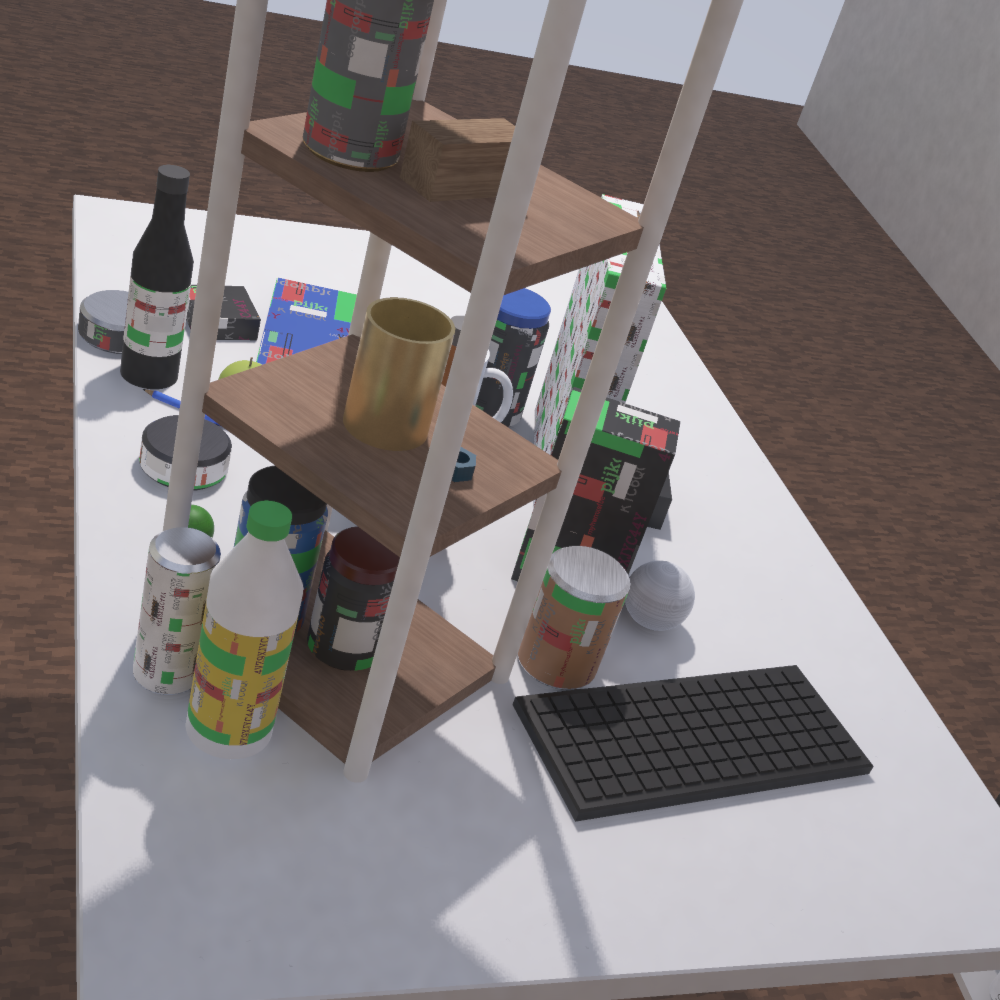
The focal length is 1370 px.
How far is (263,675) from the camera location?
39.51 inches

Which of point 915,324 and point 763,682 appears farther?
point 915,324

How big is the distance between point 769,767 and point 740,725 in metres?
0.050

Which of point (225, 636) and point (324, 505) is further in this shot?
point (324, 505)

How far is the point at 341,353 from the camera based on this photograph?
1.129 metres

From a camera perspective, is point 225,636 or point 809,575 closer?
point 225,636

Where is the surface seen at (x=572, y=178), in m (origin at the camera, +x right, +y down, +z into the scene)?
(0.254, -1.129, 4.802)

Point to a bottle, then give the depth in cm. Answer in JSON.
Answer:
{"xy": [159, 288], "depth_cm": 135.9}

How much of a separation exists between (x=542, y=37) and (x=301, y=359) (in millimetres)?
432

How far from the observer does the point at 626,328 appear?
0.995 metres

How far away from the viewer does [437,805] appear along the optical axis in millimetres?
1062

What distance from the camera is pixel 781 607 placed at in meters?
1.393

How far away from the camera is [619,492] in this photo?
1.242 m

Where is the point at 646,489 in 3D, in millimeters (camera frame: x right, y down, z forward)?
(132, -9, 1235)

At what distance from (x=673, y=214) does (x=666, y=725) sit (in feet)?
12.492

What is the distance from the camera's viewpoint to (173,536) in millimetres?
1032

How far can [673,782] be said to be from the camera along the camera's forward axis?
112.3cm

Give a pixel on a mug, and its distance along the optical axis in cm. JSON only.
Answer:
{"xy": [398, 373], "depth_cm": 99.2}

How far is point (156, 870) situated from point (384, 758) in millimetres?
208
